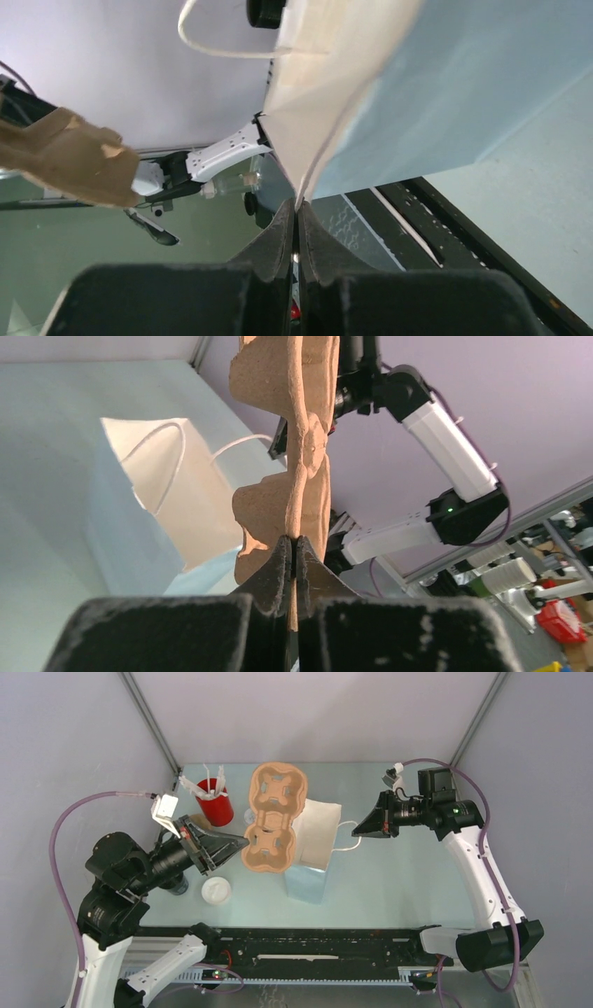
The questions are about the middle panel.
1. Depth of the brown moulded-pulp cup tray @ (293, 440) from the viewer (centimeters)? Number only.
15
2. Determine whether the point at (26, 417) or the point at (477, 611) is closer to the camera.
point at (477, 611)
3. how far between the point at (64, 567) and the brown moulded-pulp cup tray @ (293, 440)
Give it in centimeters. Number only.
51
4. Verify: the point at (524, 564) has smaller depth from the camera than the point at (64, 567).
No.
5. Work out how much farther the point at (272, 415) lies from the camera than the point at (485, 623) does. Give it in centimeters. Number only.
95
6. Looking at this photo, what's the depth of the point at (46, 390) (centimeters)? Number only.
63
